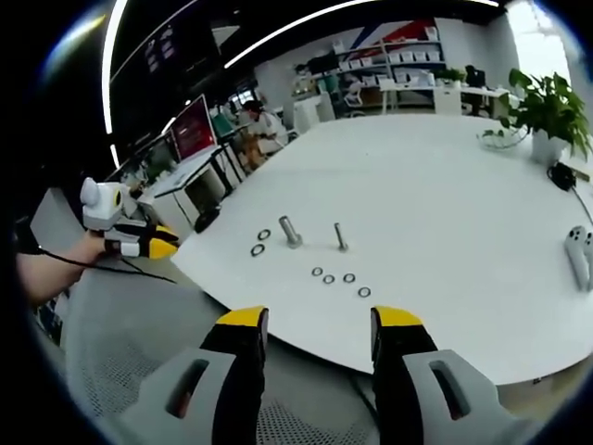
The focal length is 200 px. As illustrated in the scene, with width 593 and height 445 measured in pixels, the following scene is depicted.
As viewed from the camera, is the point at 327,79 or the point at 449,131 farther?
the point at 327,79

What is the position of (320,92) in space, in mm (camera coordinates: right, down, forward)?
(190, -2875, 3642)

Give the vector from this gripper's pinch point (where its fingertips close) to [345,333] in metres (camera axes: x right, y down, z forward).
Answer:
(0.034, 0.095, 0.106)

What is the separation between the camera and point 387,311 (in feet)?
0.308

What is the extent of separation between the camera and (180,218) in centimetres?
187.0

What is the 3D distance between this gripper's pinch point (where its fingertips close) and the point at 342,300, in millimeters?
162

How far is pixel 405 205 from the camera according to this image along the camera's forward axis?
1.245ft

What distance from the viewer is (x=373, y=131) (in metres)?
0.792

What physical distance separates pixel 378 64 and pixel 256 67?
3.127 m

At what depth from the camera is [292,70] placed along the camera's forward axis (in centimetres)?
388.0

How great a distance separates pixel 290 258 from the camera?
37.3cm

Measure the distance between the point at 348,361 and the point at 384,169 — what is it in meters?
0.479

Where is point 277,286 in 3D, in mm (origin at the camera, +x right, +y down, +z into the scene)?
(-60, 112, 332)

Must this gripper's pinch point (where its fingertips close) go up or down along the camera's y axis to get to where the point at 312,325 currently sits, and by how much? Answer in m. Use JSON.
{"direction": "down", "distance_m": 0.094}

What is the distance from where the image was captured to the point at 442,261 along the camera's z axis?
257 mm

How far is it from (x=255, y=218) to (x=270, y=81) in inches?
203.97

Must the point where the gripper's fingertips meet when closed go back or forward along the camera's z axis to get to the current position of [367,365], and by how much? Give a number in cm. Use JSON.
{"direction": "forward", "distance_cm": 6.1}

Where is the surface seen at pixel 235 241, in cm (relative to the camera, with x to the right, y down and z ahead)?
(-19.4, 4.8, 47.6)

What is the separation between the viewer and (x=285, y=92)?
426.5cm

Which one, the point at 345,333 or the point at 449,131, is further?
the point at 449,131

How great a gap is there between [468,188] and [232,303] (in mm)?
568

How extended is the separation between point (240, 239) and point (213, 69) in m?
5.162

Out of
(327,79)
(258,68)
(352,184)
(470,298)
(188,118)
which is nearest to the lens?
(470,298)

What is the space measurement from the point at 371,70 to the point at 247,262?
535.1 cm

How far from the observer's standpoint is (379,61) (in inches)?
133.63

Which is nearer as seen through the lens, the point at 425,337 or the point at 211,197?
the point at 425,337

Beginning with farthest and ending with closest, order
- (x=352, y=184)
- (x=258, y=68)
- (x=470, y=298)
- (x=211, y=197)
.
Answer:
(x=258, y=68) > (x=211, y=197) > (x=352, y=184) > (x=470, y=298)
